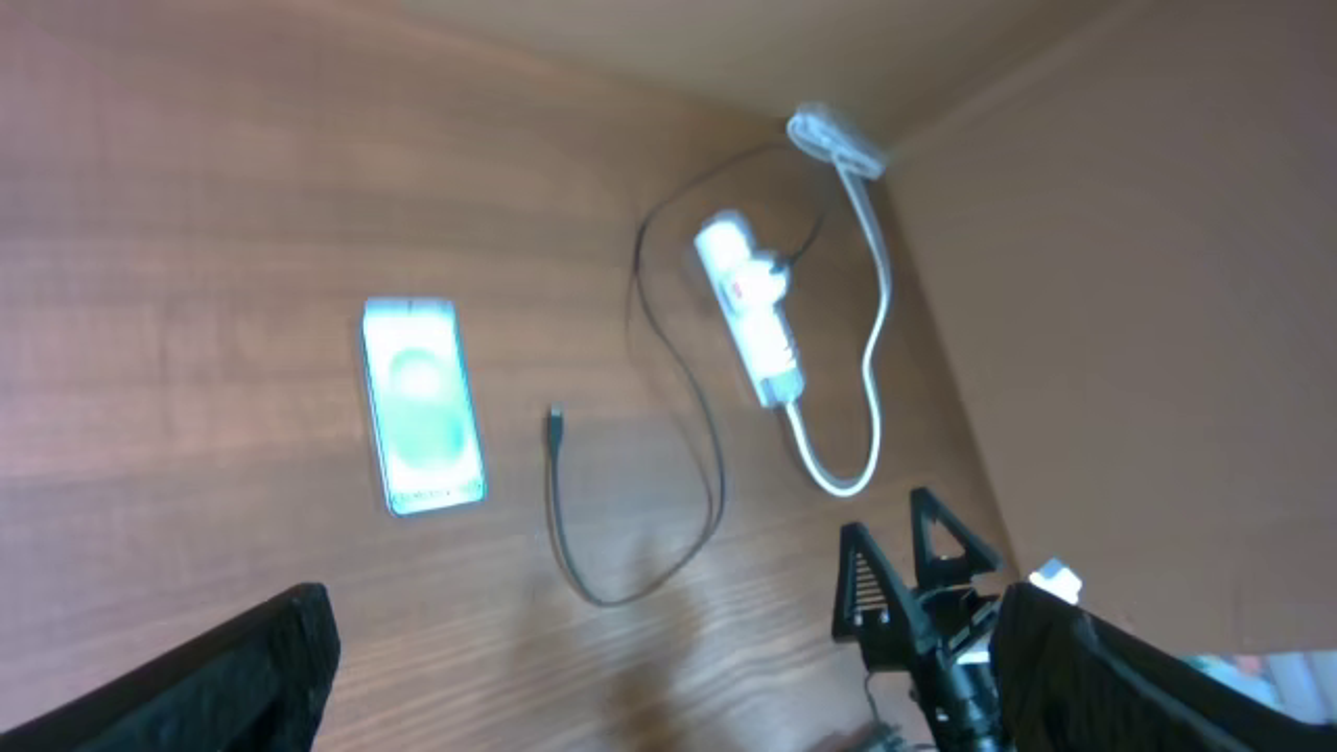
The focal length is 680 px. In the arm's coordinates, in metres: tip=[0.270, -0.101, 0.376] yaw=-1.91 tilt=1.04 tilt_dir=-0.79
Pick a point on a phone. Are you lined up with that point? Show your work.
Phone: at (429, 445)
Going straight down, the gripper lands at: (250, 662)
Gap right in the picture ≈ 0.079 m
Gap up in the picture ≈ 0.146 m
Picture right, in the arm's axes = (cos(yaw), sin(yaw)) = (cos(-1.91), sin(-1.91)) = (-0.333, -0.943)
Picture up, in the arm's axes = (-sin(yaw), cos(yaw)) = (0.943, -0.333)
Move = gap right * picture right + gap up * picture up = 0.079 * (-0.333, -0.943) + 0.146 * (0.943, -0.333) = (0.111, -0.123) m
New position = tip + move = (0.270, -0.101) + (0.111, -0.123) = (0.381, -0.224) m
Distance to move = sqrt(0.111^2 + (-0.123)^2) = 0.166 m
Lined up (within 0.02 m)? 0.166 >= 0.02, so no
